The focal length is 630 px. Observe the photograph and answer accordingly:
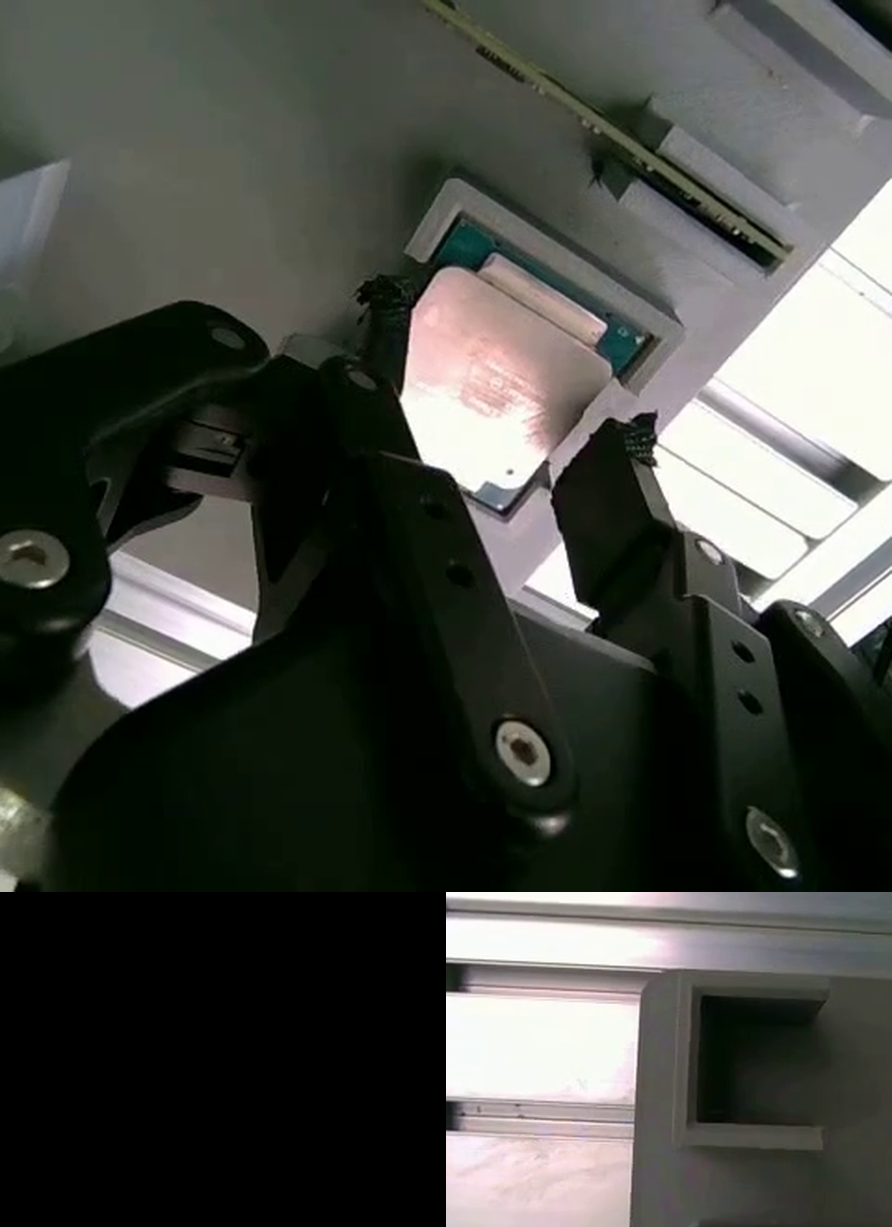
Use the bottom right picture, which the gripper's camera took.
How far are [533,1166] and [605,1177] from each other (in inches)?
0.83

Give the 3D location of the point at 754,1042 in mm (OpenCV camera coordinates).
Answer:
(24, -5, 174)

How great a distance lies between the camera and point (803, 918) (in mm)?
183

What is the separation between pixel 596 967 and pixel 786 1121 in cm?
7.1

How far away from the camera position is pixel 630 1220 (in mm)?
174

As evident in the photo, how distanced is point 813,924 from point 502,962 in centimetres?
9.2

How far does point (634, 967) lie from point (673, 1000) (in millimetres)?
18

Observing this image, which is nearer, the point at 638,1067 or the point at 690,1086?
the point at 690,1086

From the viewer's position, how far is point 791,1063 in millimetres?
173

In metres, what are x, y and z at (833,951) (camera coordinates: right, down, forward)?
(0.048, -0.032, 0.181)

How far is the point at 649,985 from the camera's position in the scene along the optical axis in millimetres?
181

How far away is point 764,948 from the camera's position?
7.23 inches

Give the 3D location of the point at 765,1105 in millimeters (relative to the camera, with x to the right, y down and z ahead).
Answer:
(27, 13, 172)

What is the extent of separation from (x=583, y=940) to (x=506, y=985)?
2.7cm

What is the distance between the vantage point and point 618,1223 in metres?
0.181

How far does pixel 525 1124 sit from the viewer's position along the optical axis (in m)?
0.188

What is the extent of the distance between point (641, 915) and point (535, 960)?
0.111ft

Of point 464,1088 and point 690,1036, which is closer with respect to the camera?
point 690,1036

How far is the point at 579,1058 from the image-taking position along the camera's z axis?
18.6 cm

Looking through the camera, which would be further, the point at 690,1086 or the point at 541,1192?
the point at 541,1192

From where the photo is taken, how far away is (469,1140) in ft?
0.617
